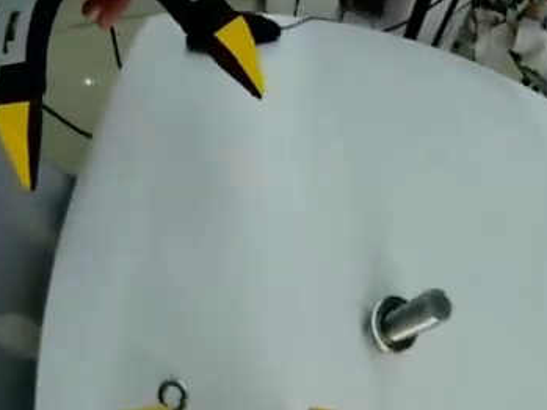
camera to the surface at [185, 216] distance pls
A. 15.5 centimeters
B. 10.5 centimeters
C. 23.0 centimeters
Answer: C. 23.0 centimeters
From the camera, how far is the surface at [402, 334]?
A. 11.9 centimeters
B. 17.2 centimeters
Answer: B. 17.2 centimeters
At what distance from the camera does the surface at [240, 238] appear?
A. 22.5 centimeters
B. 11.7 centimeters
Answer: A. 22.5 centimeters
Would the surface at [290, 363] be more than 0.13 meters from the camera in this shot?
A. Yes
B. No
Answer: A. Yes
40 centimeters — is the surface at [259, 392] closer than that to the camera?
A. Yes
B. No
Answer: A. Yes
